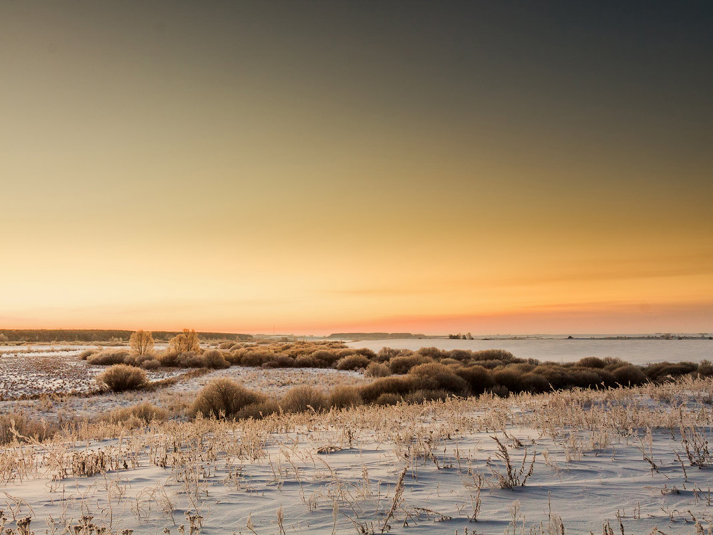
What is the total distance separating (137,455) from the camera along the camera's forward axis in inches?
280

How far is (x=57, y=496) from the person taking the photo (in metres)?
4.70

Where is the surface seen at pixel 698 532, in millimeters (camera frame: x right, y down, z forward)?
(1988, 1545, 2662)

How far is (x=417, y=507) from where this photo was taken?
3778mm

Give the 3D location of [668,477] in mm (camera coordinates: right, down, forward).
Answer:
(2965, 2005, 4351)

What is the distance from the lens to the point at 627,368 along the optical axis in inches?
1044

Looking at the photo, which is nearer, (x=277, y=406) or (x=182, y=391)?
(x=277, y=406)

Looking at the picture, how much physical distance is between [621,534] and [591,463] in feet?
7.60

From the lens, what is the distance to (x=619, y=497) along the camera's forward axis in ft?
12.7

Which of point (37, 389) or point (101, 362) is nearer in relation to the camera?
point (37, 389)

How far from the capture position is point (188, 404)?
714 inches

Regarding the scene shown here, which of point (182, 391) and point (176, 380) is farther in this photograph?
point (176, 380)

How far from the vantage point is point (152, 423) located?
10479mm

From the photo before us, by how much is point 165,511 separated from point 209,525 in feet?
2.13

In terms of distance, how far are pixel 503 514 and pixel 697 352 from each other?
4431 cm

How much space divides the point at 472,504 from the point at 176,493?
2.91 metres

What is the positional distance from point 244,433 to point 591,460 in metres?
5.28

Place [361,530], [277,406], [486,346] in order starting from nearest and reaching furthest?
[361,530], [277,406], [486,346]

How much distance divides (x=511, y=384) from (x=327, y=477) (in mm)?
20127

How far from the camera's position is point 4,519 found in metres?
3.33

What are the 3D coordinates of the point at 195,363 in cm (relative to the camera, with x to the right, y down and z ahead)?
(-1470, 880, 4131)

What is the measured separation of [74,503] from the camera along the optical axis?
4.43 metres

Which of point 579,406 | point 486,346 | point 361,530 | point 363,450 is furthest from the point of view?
point 486,346
